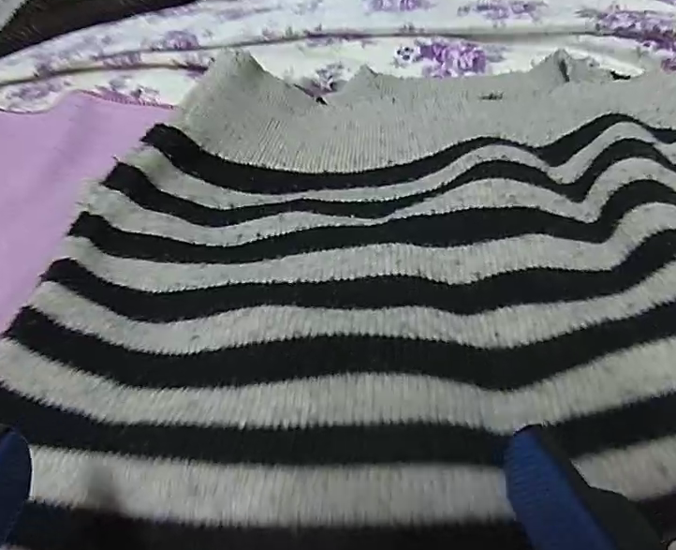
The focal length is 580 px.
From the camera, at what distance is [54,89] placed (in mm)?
392

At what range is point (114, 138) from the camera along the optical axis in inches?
12.37

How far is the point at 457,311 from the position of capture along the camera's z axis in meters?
0.169

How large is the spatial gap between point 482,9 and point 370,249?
248mm

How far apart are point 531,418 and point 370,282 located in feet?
0.224

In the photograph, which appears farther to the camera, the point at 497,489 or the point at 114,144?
the point at 114,144

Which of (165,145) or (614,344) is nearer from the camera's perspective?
(614,344)

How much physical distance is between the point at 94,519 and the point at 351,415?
72mm

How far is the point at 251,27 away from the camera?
1.217 feet

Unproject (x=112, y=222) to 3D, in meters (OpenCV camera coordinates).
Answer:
(-0.090, -0.021, 0.217)

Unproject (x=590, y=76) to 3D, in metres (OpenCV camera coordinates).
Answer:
(0.148, -0.112, 0.296)

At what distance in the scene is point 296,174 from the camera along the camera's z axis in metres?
0.254

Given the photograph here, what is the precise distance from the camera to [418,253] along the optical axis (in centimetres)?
18.9

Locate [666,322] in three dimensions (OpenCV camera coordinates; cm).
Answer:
(9.5, 1.4, 14.6)

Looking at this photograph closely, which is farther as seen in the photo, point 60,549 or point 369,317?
point 369,317

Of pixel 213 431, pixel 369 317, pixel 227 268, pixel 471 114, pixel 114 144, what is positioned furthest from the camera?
pixel 114 144

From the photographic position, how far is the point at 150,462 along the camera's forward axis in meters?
0.138

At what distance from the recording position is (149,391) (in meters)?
0.159

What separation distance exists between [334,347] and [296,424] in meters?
0.026

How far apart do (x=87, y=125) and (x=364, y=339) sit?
0.840 feet

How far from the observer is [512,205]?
199mm

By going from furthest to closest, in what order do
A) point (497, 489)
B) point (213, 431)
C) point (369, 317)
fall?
point (369, 317)
point (213, 431)
point (497, 489)

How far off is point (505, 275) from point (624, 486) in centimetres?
8.0
